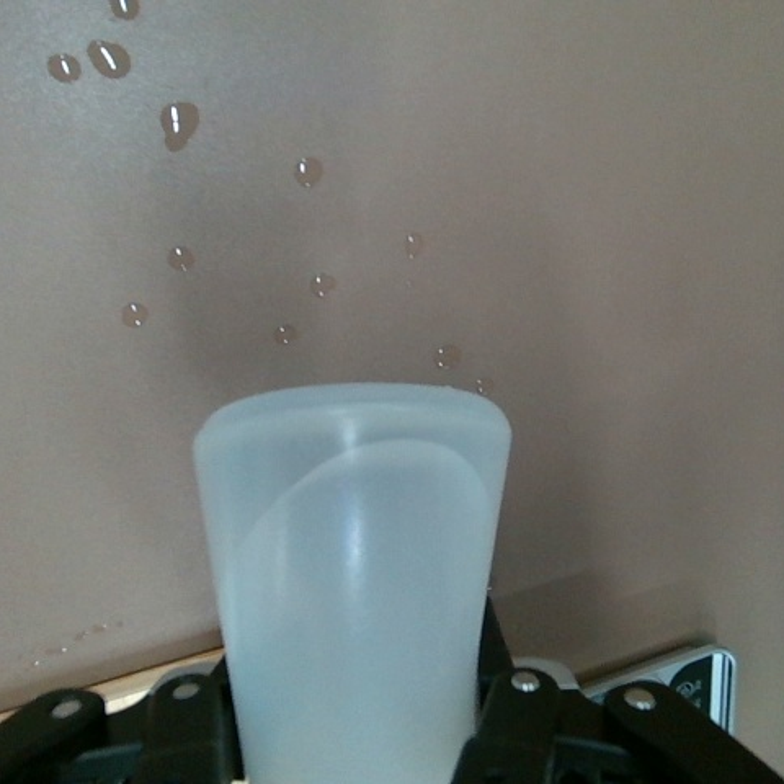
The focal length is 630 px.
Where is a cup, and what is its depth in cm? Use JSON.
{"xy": [351, 497], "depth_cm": 11.7}
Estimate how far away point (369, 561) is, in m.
0.12
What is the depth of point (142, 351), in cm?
25.8
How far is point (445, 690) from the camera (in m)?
0.12
